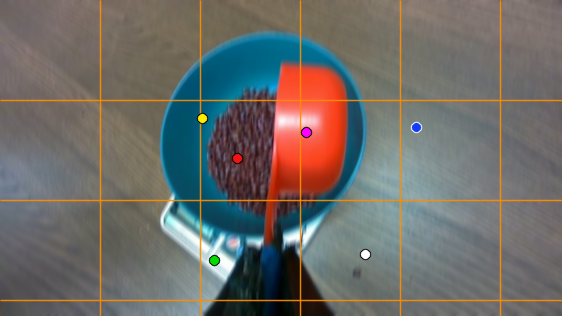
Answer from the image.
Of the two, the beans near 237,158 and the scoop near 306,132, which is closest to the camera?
the scoop

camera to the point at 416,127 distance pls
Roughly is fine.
approximately 30cm

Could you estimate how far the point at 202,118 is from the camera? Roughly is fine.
approximately 28cm

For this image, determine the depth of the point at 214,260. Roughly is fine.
approximately 30cm

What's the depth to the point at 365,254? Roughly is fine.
approximately 28cm

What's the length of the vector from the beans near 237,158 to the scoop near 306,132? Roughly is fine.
approximately 19cm

